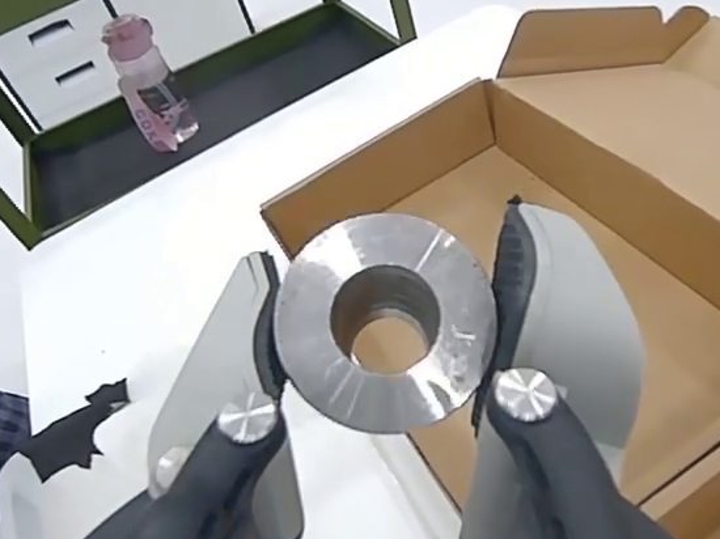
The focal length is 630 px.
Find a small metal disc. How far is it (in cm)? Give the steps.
Position in the image: (444, 280)
Edge pixels: (275, 323), (495, 323)
Apparent size = 495 - 275 = 220 px
Real size ≈ 3.9 cm
Distance from the camera = focal length × real size / apparent size = 630 × 3.9 / 220 = 11.2 cm
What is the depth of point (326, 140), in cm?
62.1
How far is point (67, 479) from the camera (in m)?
0.350
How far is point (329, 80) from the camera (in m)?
1.090
